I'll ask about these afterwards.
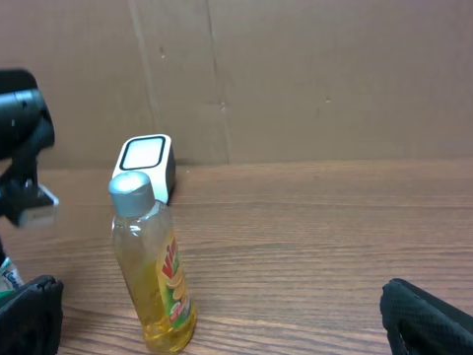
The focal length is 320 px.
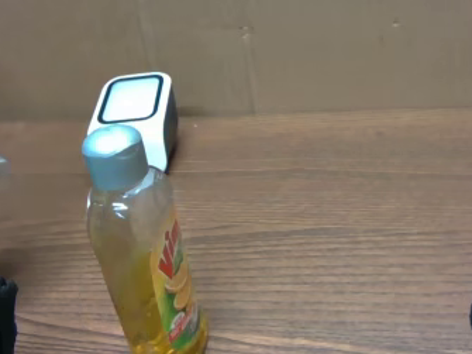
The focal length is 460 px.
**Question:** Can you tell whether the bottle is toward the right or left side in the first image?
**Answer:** Left

